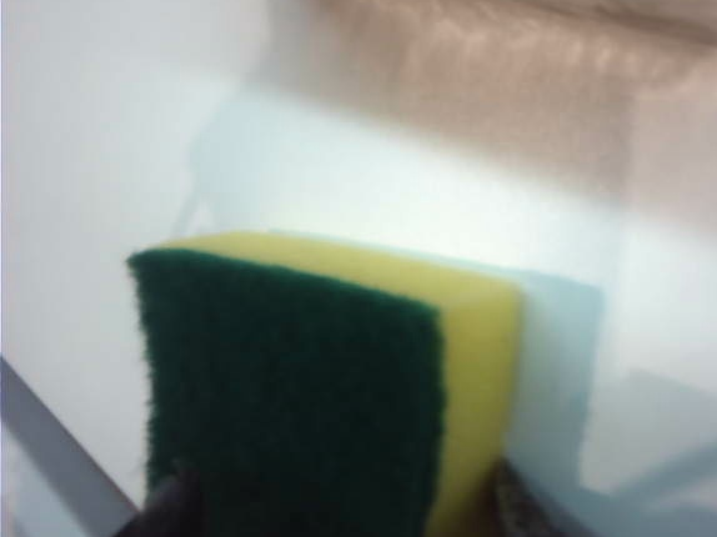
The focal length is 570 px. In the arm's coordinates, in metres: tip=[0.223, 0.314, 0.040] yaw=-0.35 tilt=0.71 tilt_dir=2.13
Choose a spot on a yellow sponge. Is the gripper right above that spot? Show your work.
Yellow sponge: at (476, 302)
Where the gripper would land: (353, 471)
Gap right in the image: about 0.020 m
Gap up in the image: about 0.031 m
Image right, in the arm's axes = (cos(yaw), sin(yaw)) = (cos(-0.35), sin(-0.35)) = (0.939, -0.343)
Image up, in the arm's axes = (-sin(yaw), cos(yaw)) = (0.343, 0.939)
Move = gap right * image right + gap up * image up = 0.020 * (0.939, -0.343) + 0.031 * (0.343, 0.939) = (0.029, 0.022) m
New position = tip + move = (0.223, 0.314) + (0.029, 0.022) = (0.252, 0.336) m
Distance to move = sqrt(0.029^2 + 0.022^2) = 0.036 m
Lined up (within 0.02 m)? 0.036 >= 0.02, so no
